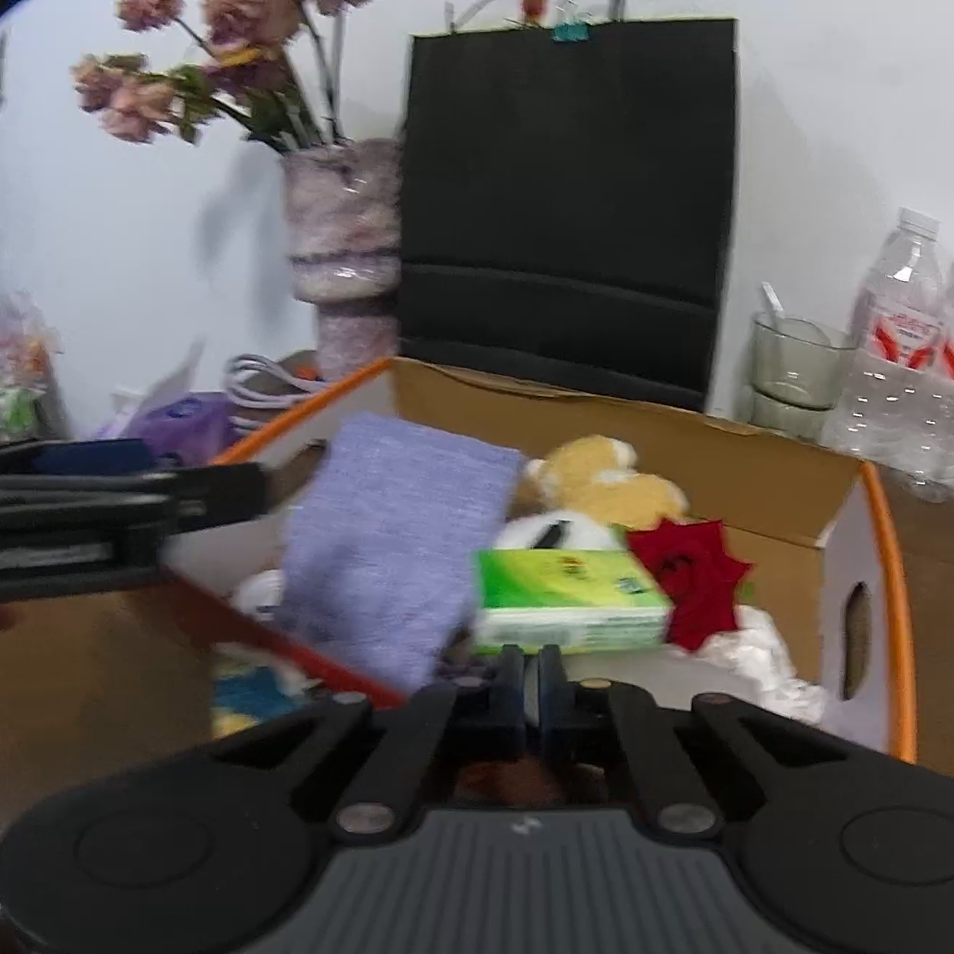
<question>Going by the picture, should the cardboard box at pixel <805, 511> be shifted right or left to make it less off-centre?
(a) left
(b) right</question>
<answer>a</answer>
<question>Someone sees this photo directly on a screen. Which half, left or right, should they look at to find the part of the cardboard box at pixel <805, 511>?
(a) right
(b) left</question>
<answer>a</answer>
